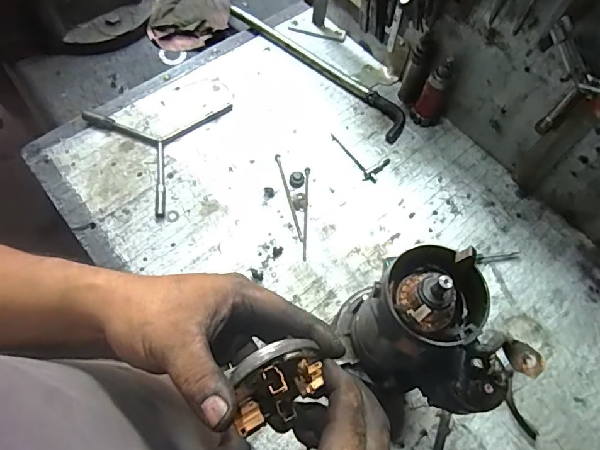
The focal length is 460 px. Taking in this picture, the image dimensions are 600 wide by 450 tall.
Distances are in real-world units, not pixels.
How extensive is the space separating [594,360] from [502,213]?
22.8 centimetres

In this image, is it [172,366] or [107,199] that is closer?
[172,366]

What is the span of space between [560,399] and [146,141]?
0.68m

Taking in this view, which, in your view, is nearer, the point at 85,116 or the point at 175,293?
the point at 175,293

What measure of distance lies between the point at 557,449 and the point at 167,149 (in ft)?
2.15

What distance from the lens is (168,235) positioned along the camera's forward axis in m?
0.65

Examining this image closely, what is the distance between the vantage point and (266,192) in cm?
68.2

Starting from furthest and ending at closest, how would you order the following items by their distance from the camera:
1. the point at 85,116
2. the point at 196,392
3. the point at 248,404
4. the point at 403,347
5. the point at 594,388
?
the point at 85,116, the point at 594,388, the point at 403,347, the point at 248,404, the point at 196,392

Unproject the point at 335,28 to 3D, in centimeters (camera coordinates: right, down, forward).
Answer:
(6.5, -37.0, 84.3)

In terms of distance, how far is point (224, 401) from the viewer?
266 millimetres

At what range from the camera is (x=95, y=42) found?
790 mm

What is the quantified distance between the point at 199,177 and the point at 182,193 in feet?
0.12

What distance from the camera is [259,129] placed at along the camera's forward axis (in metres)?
0.74

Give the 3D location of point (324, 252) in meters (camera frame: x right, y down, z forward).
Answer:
(0.034, 0.037, 0.653)

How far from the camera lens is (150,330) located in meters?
0.29

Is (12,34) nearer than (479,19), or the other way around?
(479,19)

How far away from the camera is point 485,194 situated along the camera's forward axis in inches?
28.12

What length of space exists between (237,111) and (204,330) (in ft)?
1.71

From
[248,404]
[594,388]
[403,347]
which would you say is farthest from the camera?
[594,388]

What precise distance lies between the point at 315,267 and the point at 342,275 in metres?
0.04

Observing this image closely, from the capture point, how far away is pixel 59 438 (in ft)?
0.84

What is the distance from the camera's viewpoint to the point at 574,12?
0.51 metres

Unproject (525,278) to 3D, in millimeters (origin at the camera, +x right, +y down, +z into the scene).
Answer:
(318, 75, 656)
